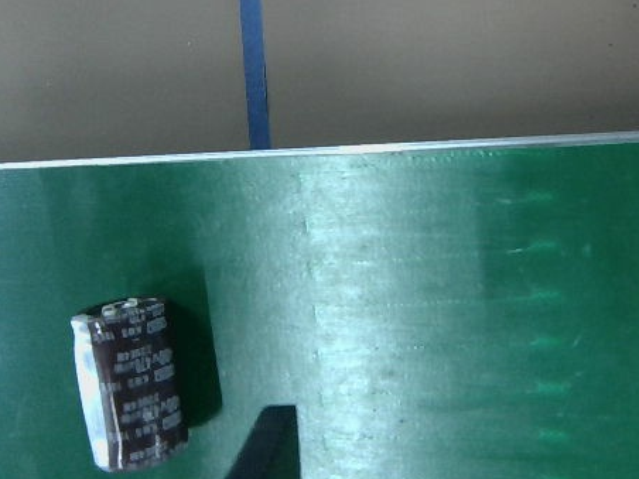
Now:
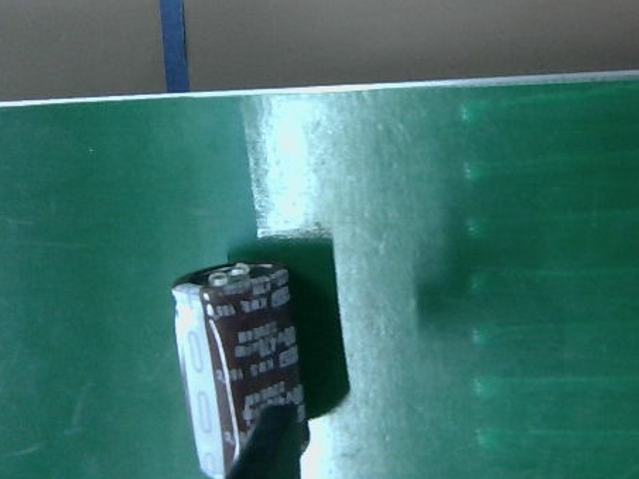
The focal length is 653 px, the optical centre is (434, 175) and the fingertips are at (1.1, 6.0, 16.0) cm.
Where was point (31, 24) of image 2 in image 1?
[127, 83]
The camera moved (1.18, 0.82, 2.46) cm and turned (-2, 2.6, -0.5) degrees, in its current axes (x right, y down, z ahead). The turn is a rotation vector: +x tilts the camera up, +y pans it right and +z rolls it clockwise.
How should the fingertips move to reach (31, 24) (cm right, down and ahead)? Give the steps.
Same point in image 1: (127, 83)
Lens distortion: small
Corrected for the turn = (127, 83) rotated by (2, -2.6, 0.5) degrees = (89, 54)
Disparity in x = 89 - 31 = 58 px
Pixels from centre = 89 - 434 = -345 px
Depth = (focal length × move right - pixels from centre × move ahead) / disparity = (653 × 1.18 - (-345) × 2.46) / 58 = (770.54 - (-848.7)) / 58 = 1619.24 / 58 = 27.9 cm
Right of the camera = (x - centre x) × depth / focal length = (31 - 434) × 27.9 / 653 = -17.2 cm
Down from the camera = (y - centre y) × depth / focal length = (24 - 175) × 27.9 / 653 = -6.5 cm
Offset = (right, down, depth) - fingertips = (-17.2, -6.5, 27.9) - (1.1, 6.0, 16.0) = (-18.3, -12.5, 11.9) cm
Would the fingertips close on that exact spot? no
